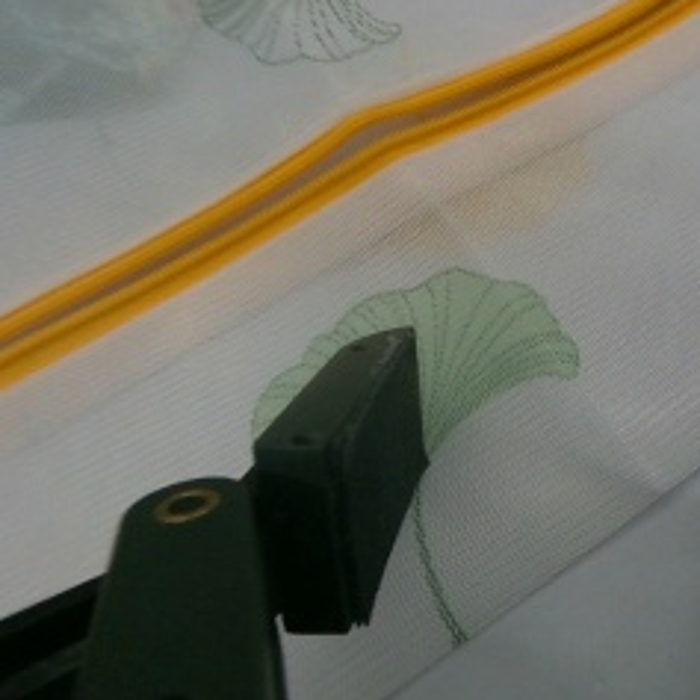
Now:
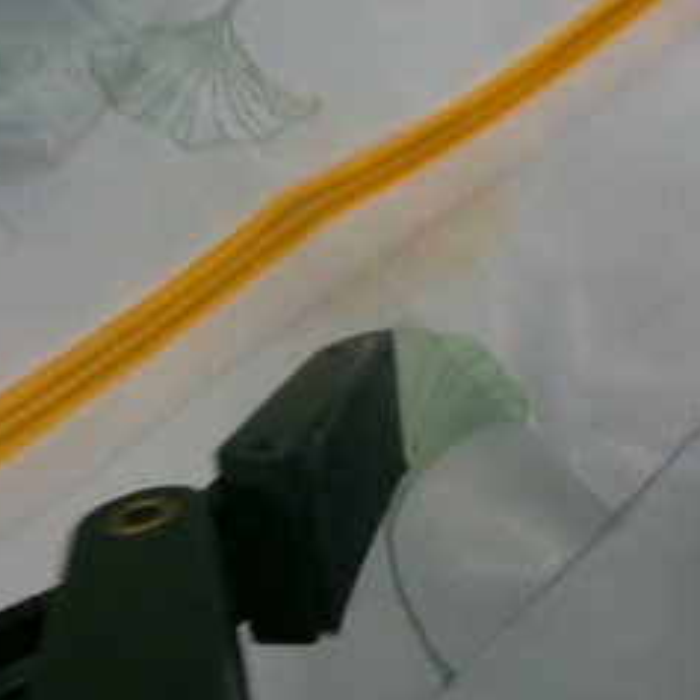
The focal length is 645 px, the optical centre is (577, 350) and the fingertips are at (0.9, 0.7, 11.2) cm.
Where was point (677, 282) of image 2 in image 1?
out of view
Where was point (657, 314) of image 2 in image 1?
out of view
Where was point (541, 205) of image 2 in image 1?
[629, 165]
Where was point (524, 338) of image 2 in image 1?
[586, 297]
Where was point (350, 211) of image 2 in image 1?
[424, 149]
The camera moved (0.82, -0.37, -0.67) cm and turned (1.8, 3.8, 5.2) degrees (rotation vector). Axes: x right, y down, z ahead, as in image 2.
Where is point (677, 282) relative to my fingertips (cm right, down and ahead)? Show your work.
In image 1: out of view, so can't triangulate
Depth ≈ 13.9 cm
Right of the camera = (x − centre x) × depth ÷ focal length = (677 − 577) × 13.9 ÷ 645 = 2.2 cm
Down from the camera = (y − centre y) × depth ÷ focal length = (282 − 350) × 13.9 ÷ 645 = -1.5 cm
Offset = (right, down, depth) − fingertips = (2.2, -1.5, 13.9) − (0.9, 0.7, 11.2) = (1.3, -2.2, 2.7) cm
Between the fingers? no
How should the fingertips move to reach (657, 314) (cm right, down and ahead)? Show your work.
In image 1: out of view, so can't triangulate
Depth ≈ 13.6 cm
Right of the camera = (x − centre x) × depth ÷ focal length = (657 − 577) × 13.6 ÷ 645 = 1.7 cm
Down from the camera = (y − centre y) × depth ÷ focal length = (314 − 350) × 13.6 ÷ 645 = -0.8 cm
Offset = (right, down, depth) − fingertips = (1.7, -0.8, 13.6) − (0.9, 0.7, 11.2) = (0.8, -1.5, 2.4) cm
Between the fingers? no
